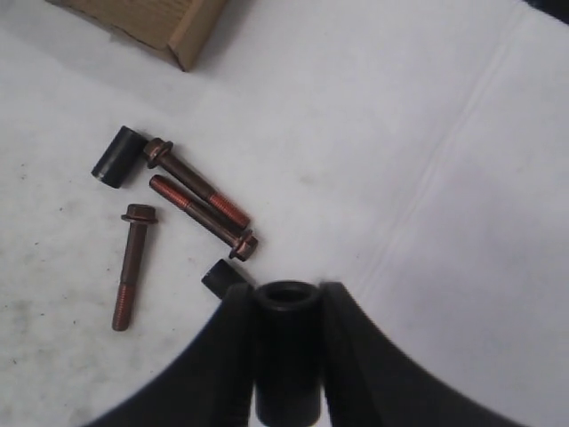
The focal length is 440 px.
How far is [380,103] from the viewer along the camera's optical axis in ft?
0.870

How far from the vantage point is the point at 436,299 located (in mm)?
260

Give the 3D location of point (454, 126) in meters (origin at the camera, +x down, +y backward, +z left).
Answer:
(-0.040, -0.264, -0.102)

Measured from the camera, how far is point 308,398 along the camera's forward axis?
10.7 centimetres

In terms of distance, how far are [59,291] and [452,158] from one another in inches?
9.83

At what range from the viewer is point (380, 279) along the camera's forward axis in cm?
26.1

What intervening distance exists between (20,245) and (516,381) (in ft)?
1.004

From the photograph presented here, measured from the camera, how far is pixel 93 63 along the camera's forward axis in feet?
0.883

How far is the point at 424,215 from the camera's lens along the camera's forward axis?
26.2cm

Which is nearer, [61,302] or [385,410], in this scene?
[385,410]

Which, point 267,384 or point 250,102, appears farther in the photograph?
point 250,102

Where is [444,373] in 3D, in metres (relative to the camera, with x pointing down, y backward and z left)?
(0.106, -0.258, -0.093)

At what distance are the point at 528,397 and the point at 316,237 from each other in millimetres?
154

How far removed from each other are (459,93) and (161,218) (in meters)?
0.195

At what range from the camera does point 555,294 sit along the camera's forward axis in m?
0.259

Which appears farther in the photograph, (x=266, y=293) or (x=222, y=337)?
(x=266, y=293)

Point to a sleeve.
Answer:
(288, 355)

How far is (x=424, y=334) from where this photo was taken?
259 mm
